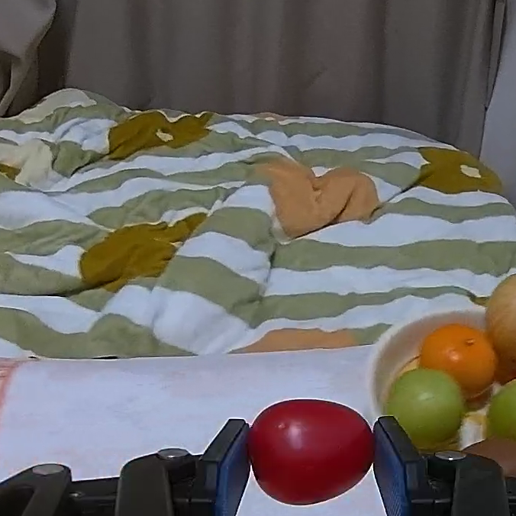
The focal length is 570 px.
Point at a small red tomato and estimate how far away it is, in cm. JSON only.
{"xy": [311, 448], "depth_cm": 14.0}
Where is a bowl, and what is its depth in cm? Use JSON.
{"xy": [400, 342], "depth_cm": 41.8}
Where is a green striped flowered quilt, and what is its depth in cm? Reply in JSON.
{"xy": [82, 224], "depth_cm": 84.0}
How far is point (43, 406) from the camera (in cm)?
36.3
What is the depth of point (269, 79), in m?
1.379
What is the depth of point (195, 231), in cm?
82.4
